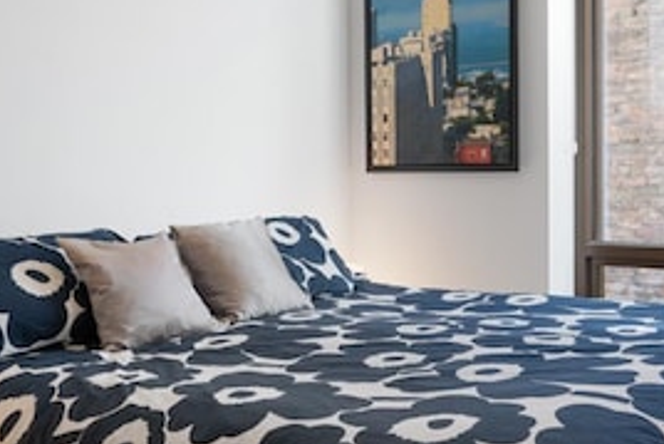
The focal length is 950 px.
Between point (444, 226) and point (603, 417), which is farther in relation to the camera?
point (444, 226)

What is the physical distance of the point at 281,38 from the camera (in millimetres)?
4264

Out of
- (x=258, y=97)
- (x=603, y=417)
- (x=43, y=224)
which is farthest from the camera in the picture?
(x=258, y=97)

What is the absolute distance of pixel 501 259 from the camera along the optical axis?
4251 mm

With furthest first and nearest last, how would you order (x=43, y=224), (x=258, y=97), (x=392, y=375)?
(x=258, y=97)
(x=43, y=224)
(x=392, y=375)

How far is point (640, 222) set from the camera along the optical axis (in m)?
4.24

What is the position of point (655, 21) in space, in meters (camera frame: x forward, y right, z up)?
(4.16, 1.43, 0.89)

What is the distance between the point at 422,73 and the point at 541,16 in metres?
0.61

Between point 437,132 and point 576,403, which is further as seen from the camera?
point 437,132

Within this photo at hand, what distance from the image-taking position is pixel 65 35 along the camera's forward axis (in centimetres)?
330

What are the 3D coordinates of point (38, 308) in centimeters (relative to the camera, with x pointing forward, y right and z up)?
(255, -79, -23)

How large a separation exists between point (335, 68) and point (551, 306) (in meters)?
1.94

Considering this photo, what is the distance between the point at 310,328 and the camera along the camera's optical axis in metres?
2.78

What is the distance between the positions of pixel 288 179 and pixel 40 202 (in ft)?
4.40

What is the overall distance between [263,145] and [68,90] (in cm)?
106

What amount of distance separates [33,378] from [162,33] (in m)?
1.81

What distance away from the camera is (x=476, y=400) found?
6.07 ft

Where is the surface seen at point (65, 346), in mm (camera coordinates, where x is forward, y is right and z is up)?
(2599, -726, -337)

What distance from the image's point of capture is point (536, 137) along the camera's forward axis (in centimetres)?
415

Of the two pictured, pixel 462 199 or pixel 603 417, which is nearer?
pixel 603 417

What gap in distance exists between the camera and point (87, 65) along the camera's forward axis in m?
3.39

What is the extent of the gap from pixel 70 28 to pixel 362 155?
1736mm

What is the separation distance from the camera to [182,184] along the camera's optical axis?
378 centimetres
